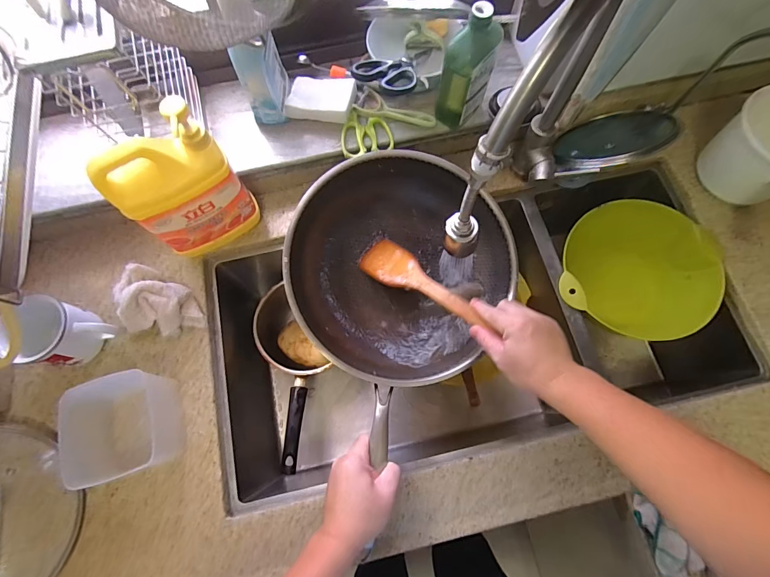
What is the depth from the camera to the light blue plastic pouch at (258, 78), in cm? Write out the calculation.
Opposite edges: (248, 41), (280, 123)
Actual size across the line of sight ≈ 13.3 cm
Size in the image = √((280 - 248)² + (123 - 41)²) = 88 px
Focal length ≈ 380 px
Distance from the camera = focal length × actual size / size in the image = 380 × 13.3 / 88 = 57.4 cm
